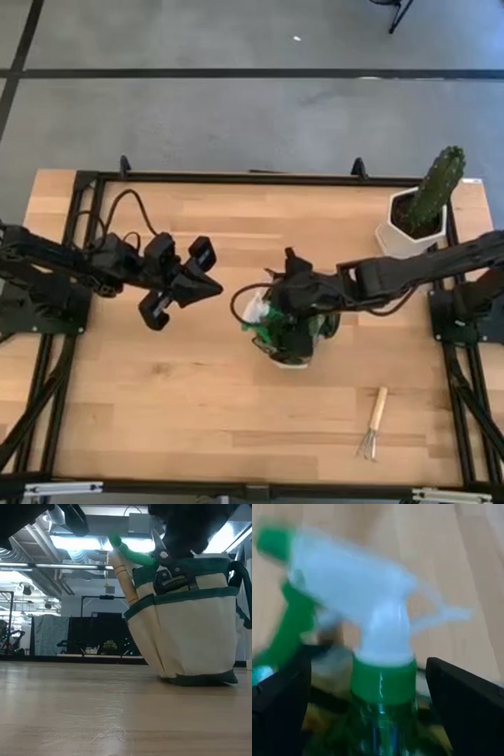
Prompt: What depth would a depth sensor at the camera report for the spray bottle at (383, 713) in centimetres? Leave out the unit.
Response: 9.6

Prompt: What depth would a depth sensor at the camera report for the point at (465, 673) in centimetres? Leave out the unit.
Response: 9.2

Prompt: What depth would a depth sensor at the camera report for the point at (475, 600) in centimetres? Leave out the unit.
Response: 30.4

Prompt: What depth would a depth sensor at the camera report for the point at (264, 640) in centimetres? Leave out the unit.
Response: 25.2

